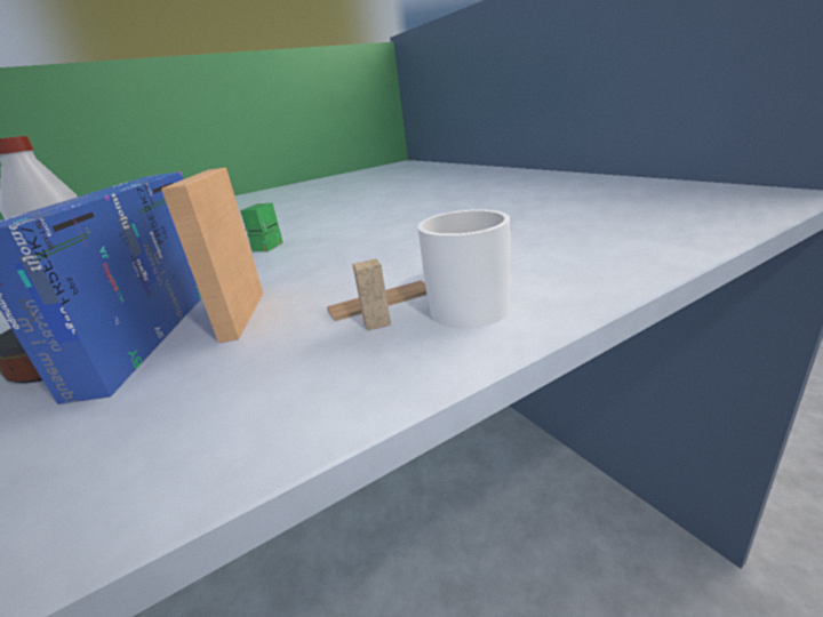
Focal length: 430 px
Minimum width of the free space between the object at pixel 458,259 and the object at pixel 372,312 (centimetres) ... 4
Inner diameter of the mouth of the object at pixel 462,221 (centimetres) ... 7
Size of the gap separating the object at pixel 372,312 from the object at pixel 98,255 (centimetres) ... 20
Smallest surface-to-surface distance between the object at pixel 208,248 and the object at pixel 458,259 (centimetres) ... 18
